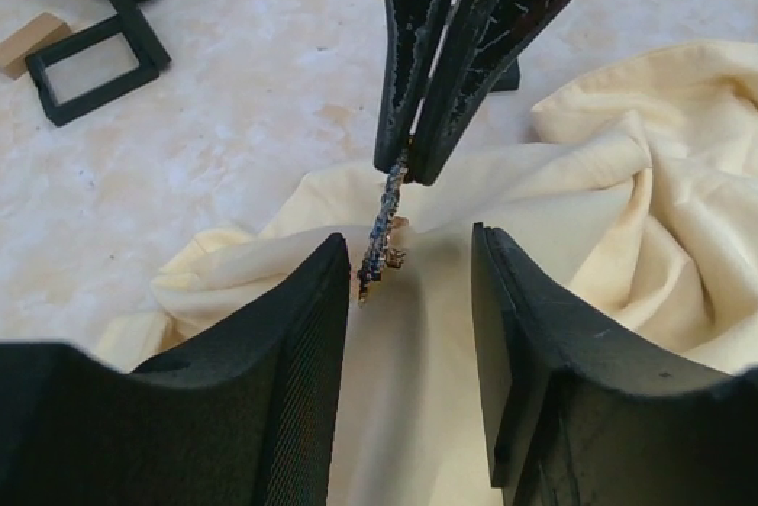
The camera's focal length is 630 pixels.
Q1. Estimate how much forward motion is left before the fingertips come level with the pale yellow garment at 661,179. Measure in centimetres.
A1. Looking down the gripper's axis, the fingertips are behind the pale yellow garment at 661,179 by 9.9 centimeters.

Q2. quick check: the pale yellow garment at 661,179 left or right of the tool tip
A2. In this image, the pale yellow garment at 661,179 sits on the gripper's right.

